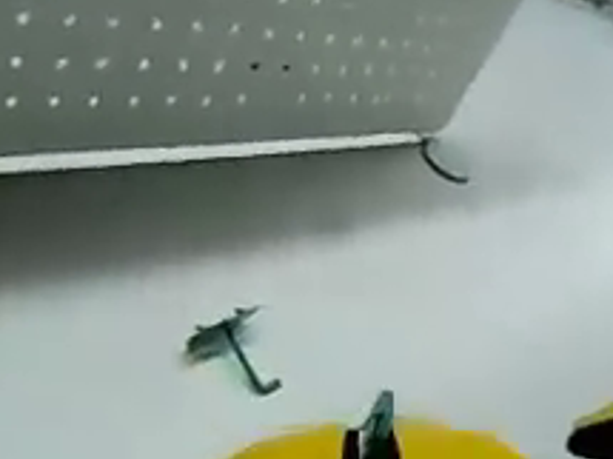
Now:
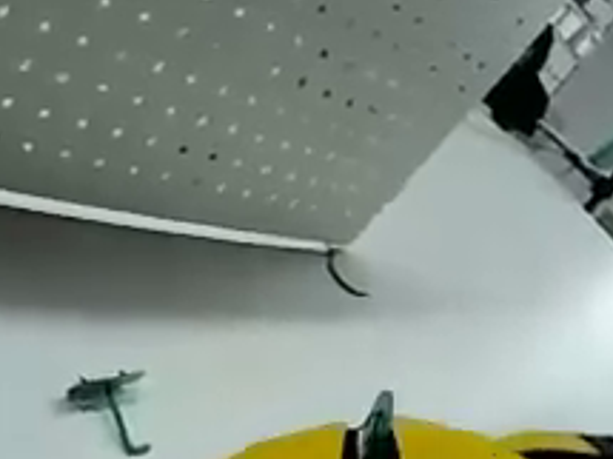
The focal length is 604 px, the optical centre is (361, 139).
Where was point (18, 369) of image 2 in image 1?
[133, 332]
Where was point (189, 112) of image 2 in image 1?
[253, 27]
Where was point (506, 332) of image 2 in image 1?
[609, 194]
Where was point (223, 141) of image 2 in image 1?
[294, 49]
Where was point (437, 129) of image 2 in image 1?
[506, 0]
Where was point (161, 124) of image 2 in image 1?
[226, 45]
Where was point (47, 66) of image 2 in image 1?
[93, 16]
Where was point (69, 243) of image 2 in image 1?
[157, 190]
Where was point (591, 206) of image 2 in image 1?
out of view
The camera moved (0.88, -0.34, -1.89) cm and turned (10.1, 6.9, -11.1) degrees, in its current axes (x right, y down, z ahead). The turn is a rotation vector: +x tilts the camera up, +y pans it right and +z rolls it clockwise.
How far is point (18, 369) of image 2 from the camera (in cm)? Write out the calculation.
In image 1: (133, 332)
Lens distortion: too large to triangulate
Depth by eye ~ 25.6 cm
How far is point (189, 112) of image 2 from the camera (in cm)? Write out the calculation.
In image 1: (253, 27)
Lens distortion: small
With the camera's turn undone = (253, 27) rotated by (-10.1, -6.9, 11.1) degrees = (193, 107)
Shift in y = 107 - 112 = -5 px, too small to triangulate
Depth by eye ~ 37.4 cm
